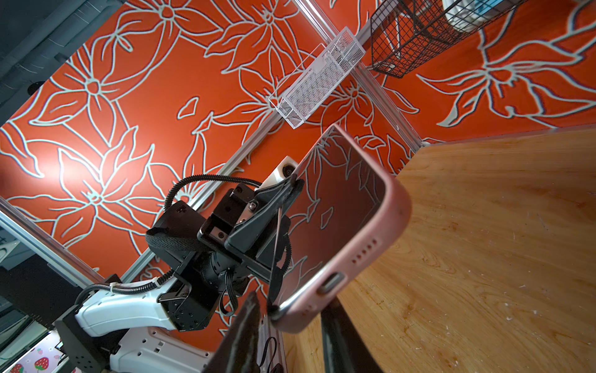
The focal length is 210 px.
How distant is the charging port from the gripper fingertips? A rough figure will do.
My estimate: 3 cm.
